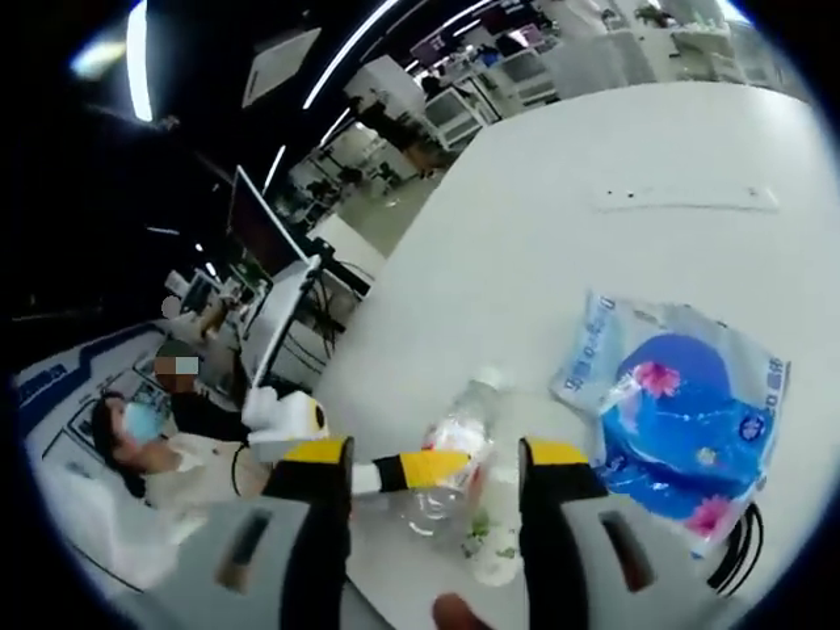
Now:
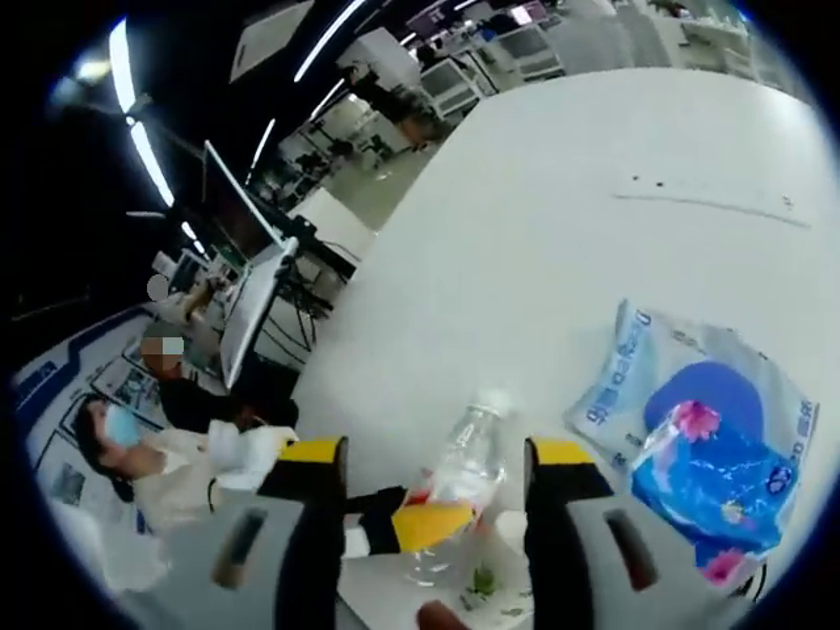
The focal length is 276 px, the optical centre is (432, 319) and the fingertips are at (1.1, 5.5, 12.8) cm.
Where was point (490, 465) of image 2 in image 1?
[486, 427]
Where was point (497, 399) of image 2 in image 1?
[492, 374]
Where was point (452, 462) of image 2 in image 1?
[453, 424]
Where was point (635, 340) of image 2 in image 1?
[602, 321]
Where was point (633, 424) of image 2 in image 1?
[605, 389]
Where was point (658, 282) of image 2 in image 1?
[626, 276]
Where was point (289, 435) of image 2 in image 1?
[318, 403]
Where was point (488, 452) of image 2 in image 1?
[485, 416]
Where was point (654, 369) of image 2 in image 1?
[621, 344]
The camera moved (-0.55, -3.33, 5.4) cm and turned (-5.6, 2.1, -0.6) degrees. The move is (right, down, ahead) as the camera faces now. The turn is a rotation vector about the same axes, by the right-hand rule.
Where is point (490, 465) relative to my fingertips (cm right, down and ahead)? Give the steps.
Same point in image 1: (486, 427)
Lens distortion: too large to triangulate
Estimated depth ≈ 15.9 cm
Right of the camera ≈ 3.8 cm
Down from the camera ≈ 9.5 cm
Offset = (right, down, depth) − fingertips = (3.8, 9.5, 15.9) − (1.1, 5.5, 12.8) = (2.7, 4.0, 3.1) cm
Would closing now pinch that exact spot? no
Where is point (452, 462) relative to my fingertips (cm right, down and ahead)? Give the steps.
Same point in image 1: (453, 424)
Lens distortion: too large to triangulate
Estimated depth ≈ 16.1 cm
Right of the camera ≈ 1.3 cm
Down from the camera ≈ 9.3 cm
Offset = (right, down, depth) − fingertips = (1.3, 9.3, 16.1) − (1.1, 5.5, 12.8) = (0.2, 3.8, 3.3) cm
Would closing now pinch that exact spot? no
